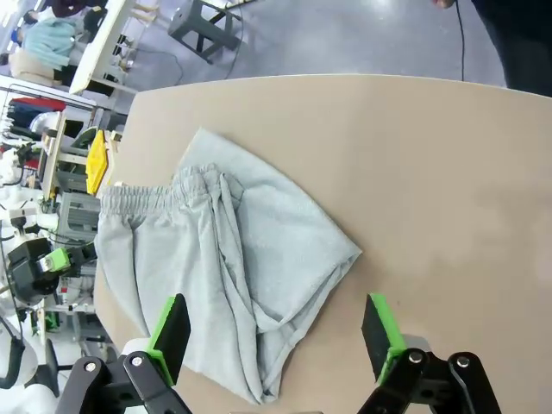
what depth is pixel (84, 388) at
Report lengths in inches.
roughly 2.9in
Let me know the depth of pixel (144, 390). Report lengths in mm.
roughly 78mm
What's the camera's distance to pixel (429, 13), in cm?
roughly 106.3cm
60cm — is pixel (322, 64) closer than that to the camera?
no
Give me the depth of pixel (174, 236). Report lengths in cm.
roughly 38.0cm
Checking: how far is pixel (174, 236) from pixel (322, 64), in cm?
roughly 135.4cm
